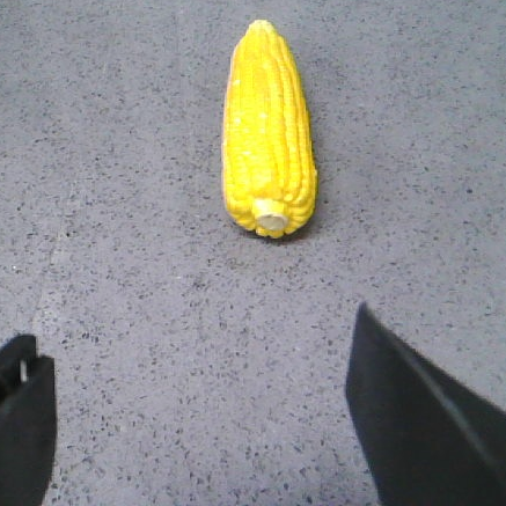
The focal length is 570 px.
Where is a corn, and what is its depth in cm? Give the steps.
Position in the image: (271, 178)
Edges: (224, 130), (310, 127)
Apparent span = √((310 − 224)² + (130 − 127)²) = 86 px
True span ≈ 4.8 cm
Depth = focal length × true span / apparent span = 570 × 4.8 / 86 = 31.8 cm
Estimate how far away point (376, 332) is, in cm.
10.5
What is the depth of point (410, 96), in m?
0.39
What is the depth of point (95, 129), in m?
0.39
